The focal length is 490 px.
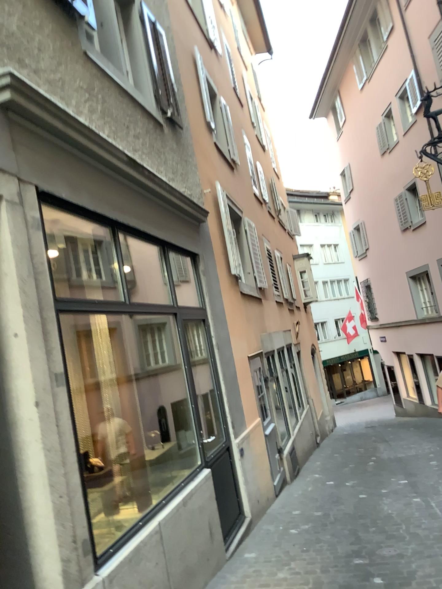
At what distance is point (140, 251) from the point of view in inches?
180

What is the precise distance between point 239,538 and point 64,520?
289cm

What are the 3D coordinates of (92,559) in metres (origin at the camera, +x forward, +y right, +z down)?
(2.67, -0.71, 1.45)

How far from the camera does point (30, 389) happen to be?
252 cm

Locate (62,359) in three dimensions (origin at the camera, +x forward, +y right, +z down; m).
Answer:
(2.78, -0.90, 0.37)

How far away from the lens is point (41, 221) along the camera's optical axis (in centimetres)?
289

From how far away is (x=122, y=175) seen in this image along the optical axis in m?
4.04

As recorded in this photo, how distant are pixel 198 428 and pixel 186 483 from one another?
0.70 m

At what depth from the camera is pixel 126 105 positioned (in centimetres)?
444

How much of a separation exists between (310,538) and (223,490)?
3.03ft

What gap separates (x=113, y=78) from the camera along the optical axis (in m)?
4.27

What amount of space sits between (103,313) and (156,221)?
1578mm

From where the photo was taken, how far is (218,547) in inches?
174

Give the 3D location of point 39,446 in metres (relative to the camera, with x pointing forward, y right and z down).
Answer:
(2.48, -0.92, 0.78)

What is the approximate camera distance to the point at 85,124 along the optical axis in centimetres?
350

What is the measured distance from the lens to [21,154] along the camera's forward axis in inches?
111

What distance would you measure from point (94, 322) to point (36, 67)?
2.07 m

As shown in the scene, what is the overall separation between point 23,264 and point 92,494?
138 centimetres
